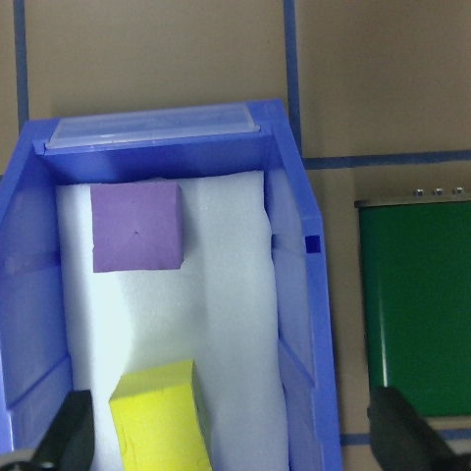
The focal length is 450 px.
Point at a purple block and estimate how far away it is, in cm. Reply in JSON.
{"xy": [136, 216], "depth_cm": 30.5}
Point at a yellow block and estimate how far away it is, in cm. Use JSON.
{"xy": [156, 404], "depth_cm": 30.4}
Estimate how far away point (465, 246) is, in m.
0.319
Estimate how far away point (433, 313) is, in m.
0.320
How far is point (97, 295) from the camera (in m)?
0.362
